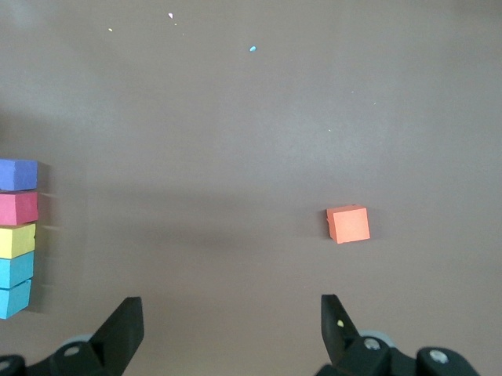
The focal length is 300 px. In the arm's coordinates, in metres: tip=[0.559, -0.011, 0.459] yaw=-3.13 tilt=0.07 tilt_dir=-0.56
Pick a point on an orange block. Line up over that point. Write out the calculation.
Orange block: at (347, 221)
Going straight down, the gripper lands at: (259, 201)
Error right in the picture ≈ 0.165 m
Error up in the picture ≈ -0.032 m
Picture right, in the arm's axes = (cos(yaw), sin(yaw)) = (cos(-3.13), sin(-3.13)) = (-1.000, -0.012)
Picture up, in the arm's axes = (-sin(yaw), cos(yaw)) = (0.012, -1.000)
Move = error right × picture right + error up × picture up = 0.165 × (-1.000, -0.012) + (-0.032) × (0.012, -1.000) = (-0.165, 0.030) m
New position = tip + move = (0.559, -0.011) + (-0.165, 0.030) = (0.394, 0.019) m
Distance to move = √((-0.165)² + 0.030²) = 0.168 m
Lined up before moving (within 0.02 m)? 0.168 ≥ 0.02, so no
